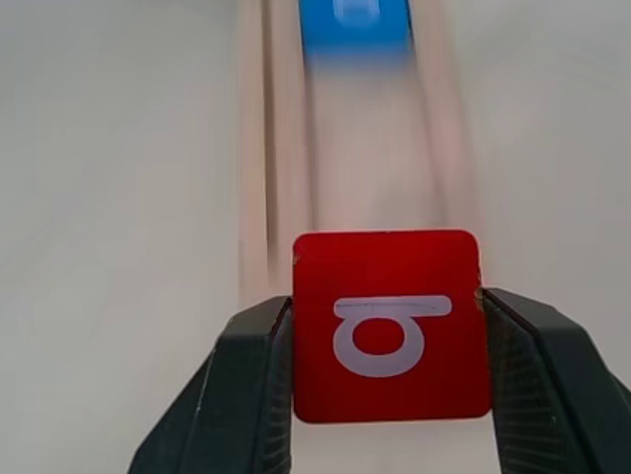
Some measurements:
further back: the point at (431, 20) or the point at (312, 378) - the point at (431, 20)
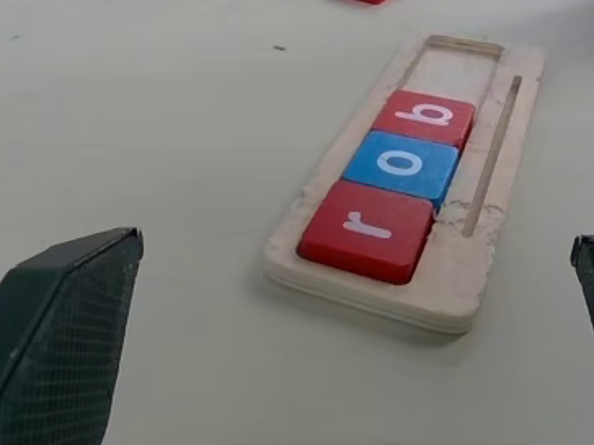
further back: the point at (410, 370) or the point at (456, 83) - the point at (456, 83)
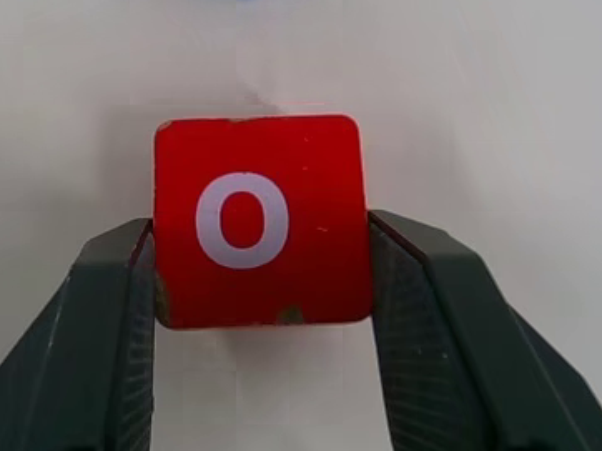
further back: the point at (439, 325) or the point at (200, 85) - the point at (200, 85)
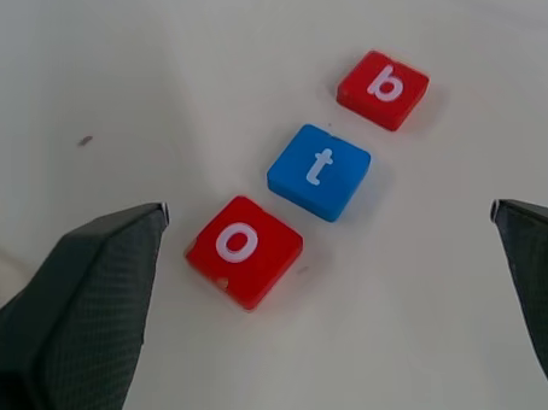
further back: the point at (22, 247) or the point at (307, 68) - the point at (307, 68)
